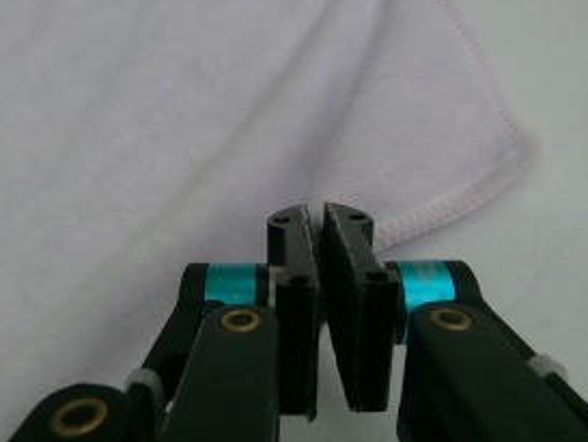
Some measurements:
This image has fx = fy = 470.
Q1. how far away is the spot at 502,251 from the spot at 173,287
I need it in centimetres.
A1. Approximately 8.8 cm.

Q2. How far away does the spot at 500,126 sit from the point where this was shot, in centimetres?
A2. Somewhere near 14.3 cm.

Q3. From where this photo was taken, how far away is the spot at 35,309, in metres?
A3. Somewhere near 0.124 m.

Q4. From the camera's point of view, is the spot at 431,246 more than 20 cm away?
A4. nope

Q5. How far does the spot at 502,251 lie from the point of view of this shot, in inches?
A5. It's about 4.9 in away.

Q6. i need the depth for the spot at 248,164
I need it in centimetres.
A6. Estimated at 14.1 cm.

